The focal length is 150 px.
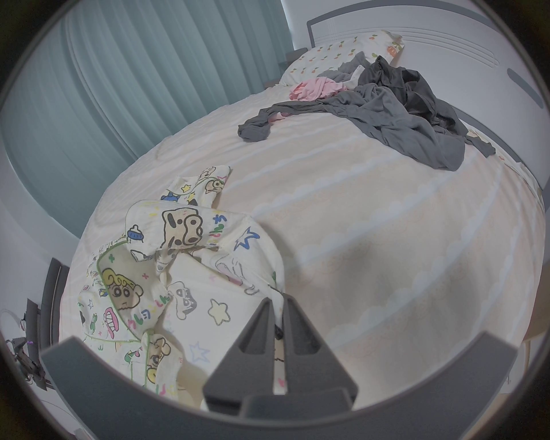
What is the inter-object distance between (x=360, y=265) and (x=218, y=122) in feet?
2.313

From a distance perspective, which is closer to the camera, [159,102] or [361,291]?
[361,291]

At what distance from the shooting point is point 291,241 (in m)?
0.147

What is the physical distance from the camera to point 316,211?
16.1 cm

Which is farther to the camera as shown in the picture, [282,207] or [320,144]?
[320,144]

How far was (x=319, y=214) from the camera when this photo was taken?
15.8 cm

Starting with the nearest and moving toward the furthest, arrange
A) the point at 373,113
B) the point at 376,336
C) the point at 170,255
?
the point at 376,336 → the point at 170,255 → the point at 373,113

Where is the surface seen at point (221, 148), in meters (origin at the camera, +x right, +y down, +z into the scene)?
(-0.133, -0.181, 0.338)

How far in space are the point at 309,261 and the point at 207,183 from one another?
0.643ft

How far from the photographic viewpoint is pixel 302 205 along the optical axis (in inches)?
6.73

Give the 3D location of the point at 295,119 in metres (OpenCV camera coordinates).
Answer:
(0.056, -0.267, 0.343)

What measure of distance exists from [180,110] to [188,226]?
1394mm

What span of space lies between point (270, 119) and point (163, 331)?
1.551 ft

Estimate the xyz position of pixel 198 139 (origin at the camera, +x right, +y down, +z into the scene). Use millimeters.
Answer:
(-255, -273, 429)

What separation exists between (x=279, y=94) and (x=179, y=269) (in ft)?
2.542

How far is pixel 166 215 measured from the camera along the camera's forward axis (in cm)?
11.5

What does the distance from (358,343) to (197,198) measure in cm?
25.7

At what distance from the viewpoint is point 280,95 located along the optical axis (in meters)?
0.544

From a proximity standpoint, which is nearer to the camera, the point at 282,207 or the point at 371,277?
the point at 371,277

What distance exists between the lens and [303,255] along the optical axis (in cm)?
13.5

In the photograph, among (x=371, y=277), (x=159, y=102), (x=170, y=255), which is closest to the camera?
(x=371, y=277)

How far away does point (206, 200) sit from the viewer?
0.676 feet

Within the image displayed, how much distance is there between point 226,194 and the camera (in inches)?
8.77
